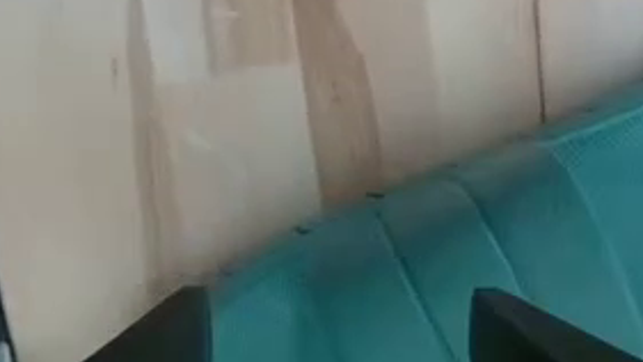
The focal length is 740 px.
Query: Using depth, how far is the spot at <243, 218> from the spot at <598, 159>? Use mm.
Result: About 110 millimetres.
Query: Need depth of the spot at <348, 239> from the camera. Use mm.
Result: About 202 millimetres.
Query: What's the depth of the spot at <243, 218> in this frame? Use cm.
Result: About 22.8 centimetres.
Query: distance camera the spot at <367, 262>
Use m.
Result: About 0.195 metres.
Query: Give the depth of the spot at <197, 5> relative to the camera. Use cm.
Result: About 21.6 centimetres.
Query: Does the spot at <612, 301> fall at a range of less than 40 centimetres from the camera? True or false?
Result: True.
